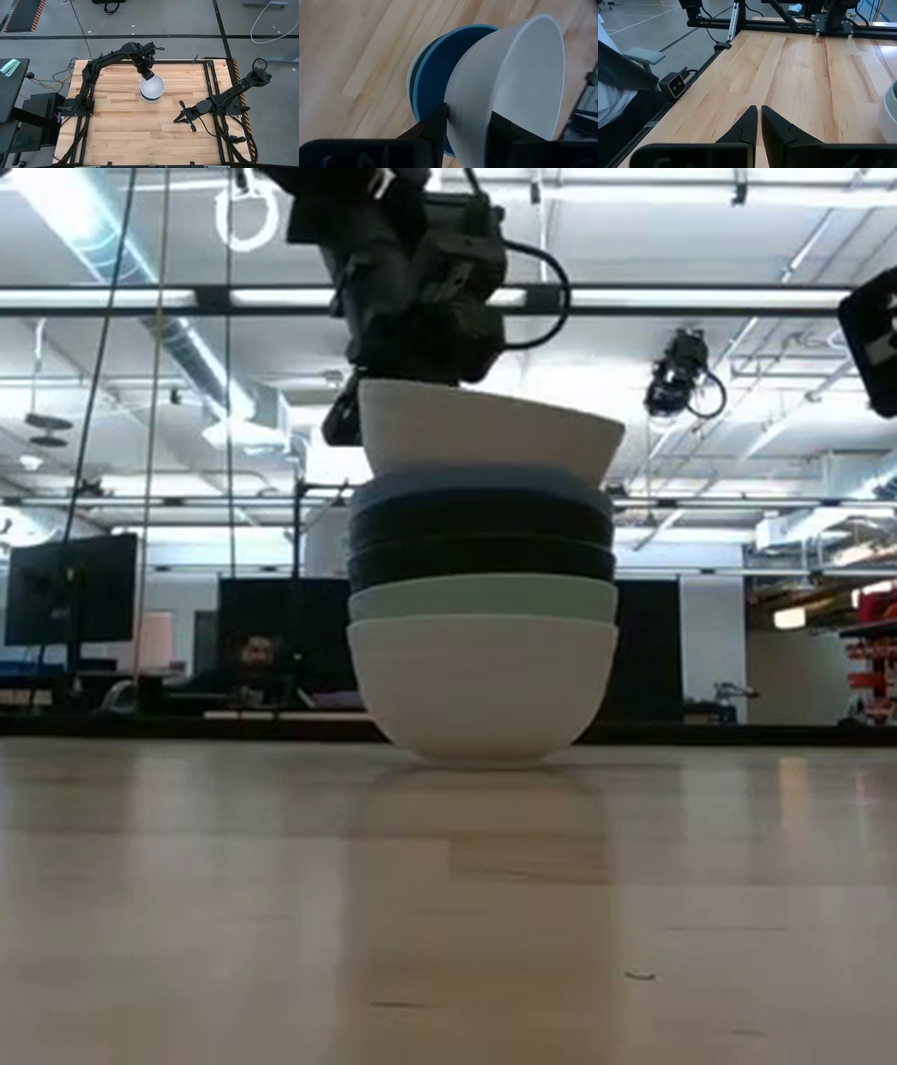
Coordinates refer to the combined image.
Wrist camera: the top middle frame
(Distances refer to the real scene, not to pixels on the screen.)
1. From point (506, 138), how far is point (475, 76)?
About 3.8cm apart.
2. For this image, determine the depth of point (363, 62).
Somewhere near 23.3cm.
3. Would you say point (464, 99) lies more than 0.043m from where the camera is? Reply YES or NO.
YES
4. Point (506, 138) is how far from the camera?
That's 6.0cm.
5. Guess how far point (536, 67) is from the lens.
Looks like 14.7cm.
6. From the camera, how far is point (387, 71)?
Close to 24.9cm.
